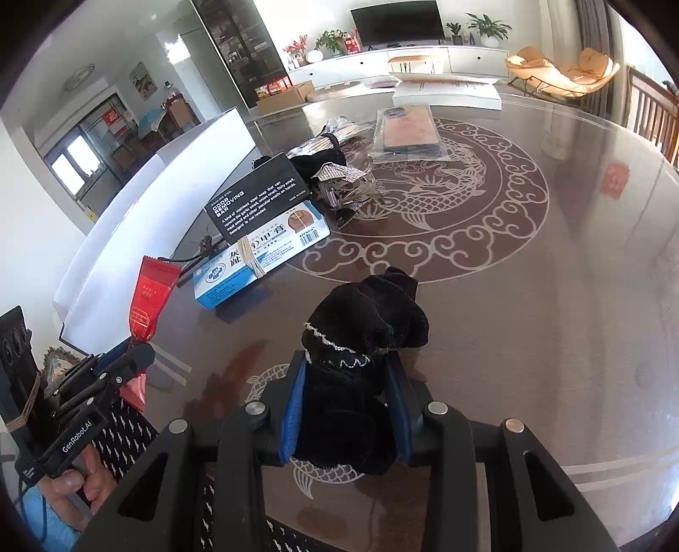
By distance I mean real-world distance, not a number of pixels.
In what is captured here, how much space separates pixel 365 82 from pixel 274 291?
2.96 meters

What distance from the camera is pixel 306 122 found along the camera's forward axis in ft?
1.53

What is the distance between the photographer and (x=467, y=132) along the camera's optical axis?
0.29 m

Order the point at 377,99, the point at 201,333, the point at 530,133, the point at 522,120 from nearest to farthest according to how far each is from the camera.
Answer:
the point at 201,333 → the point at 530,133 → the point at 522,120 → the point at 377,99

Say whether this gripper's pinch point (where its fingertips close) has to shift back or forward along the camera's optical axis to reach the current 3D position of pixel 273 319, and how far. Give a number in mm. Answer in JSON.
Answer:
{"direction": "forward", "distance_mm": 85}

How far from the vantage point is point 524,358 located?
139 millimetres

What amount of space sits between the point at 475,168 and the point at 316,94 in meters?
2.79

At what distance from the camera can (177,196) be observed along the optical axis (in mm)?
323

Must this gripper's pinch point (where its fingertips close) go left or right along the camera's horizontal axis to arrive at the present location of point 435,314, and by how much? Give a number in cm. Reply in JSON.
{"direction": "right", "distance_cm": 6.3}

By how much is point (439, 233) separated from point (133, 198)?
2.241 ft

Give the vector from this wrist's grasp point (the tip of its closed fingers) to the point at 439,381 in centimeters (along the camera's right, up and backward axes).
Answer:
(5.9, -2.1, -2.2)

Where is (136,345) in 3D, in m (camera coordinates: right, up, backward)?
(-0.158, -0.041, -0.151)

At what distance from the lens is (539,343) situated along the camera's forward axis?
0.14 meters

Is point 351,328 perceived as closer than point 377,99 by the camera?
Yes

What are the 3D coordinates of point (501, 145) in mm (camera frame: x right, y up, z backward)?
(210, 196, -262)

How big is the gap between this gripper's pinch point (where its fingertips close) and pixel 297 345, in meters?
0.07

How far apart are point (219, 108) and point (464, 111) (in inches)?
194.60

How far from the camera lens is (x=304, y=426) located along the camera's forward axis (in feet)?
0.30

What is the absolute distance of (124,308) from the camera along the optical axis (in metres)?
0.26

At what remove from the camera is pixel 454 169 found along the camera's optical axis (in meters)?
0.25

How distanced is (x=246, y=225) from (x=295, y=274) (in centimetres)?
7.9

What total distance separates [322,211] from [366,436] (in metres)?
0.23

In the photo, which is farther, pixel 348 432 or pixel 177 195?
pixel 177 195

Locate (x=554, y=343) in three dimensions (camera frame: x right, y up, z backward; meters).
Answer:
(0.146, -0.036, -0.135)

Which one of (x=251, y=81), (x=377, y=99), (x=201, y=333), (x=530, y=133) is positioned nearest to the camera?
(x=201, y=333)

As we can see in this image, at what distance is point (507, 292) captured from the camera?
16.6cm

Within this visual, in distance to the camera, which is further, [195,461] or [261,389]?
[261,389]
